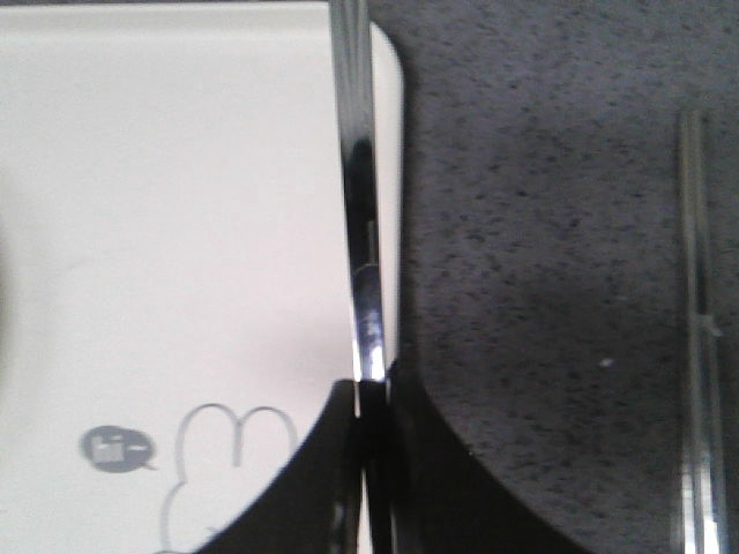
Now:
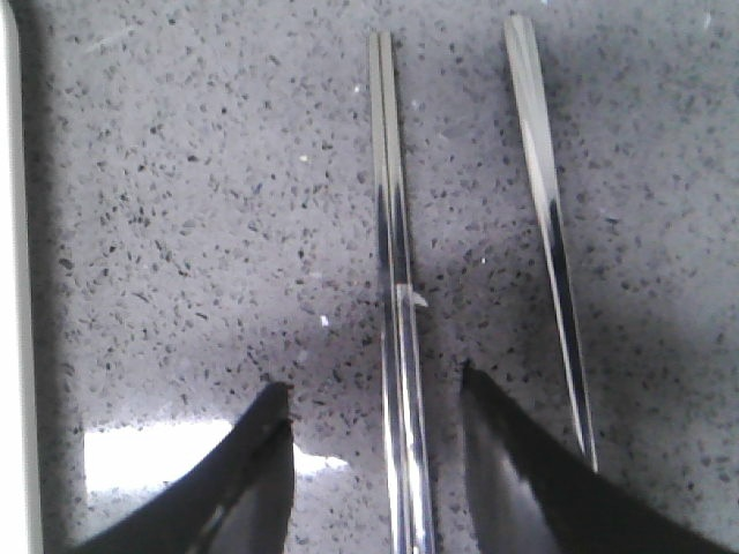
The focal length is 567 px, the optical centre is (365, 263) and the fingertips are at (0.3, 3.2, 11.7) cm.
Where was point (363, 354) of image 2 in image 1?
[660, 369]
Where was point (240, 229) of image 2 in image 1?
[559, 253]
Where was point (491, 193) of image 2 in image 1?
out of view
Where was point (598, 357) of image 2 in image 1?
out of view
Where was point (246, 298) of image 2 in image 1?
[559, 309]
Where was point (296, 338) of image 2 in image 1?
[601, 347]
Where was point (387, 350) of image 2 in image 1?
[685, 368]
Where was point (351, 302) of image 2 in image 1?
[652, 324]
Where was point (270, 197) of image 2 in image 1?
[586, 231]
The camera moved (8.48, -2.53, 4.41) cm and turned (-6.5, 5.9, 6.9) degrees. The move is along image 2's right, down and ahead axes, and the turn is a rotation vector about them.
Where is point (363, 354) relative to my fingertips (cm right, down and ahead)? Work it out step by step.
Same point in image 1: (660, 369)
Lens distortion: small
Corrected for the turn = (660, 369) rotated by (6.5, -5.9, -6.9) degrees = (593, 270)
Parallax in x = 593 − 363 = 230 px
Pixels from centre = 593 − 365 = 228 px
Depth = (focal length × move right − pixels from centre × move ahead) ÷ parallax = (567 × 8.48 − 228 × 4.41) ÷ 230 = (4808.16 − 1005.48) ÷ 230 = 3802.68 ÷ 230 = 16.5 cm
Right of the camera = (x − centre x) × depth ÷ focal length = (363 − 365) × 16.5 ÷ 567 = -0.1 cm
Down from the camera = (y − centre y) × depth ÷ focal length = (354 − 263) × 16.5 ÷ 567 = 2.6 cm
Offset = (right, down, depth) − fingertips = (-0.1, 2.6, 16.5) − (0.3, 3.2, 11.7) = (-0.4, -0.6, 4.8) cm
Between the fingers? no
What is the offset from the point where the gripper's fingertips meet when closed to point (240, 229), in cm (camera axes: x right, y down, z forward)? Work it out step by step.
Same point in image 1: (559, 253)
Lens distortion: small
Corrected for the turn = (559, 253) rotated by (6.5, -5.9, -6.9) degrees = (491, 170)
Parallax in x = 491 − 240 = 251 px
Pixels from centre = 491 − 365 = 126 px
Depth = (focal length × move right − pixels from centre × move ahead) ÷ parallax = (567 × 8.48 − 126 × 4.41) ÷ 251 = (4808.16 − 555.66) ÷ 251 = 4252.5 ÷ 251 = 16.9 cm
Right of the camera = (x − centre x) × depth ÷ focal length = (240 − 365) × 16.9 ÷ 567 = -3.7 cm
Down from the camera = (y − centre y) × depth ÷ focal length = (229 − 263) × 16.9 ÷ 567 = -1.0 cm
Offset = (right, down, depth) − fingertips = (-3.7, -1.0, 16.9) − (0.3, 3.2, 11.7) = (-4.0, -4.2, 5.2) cm
Between the fingers? no
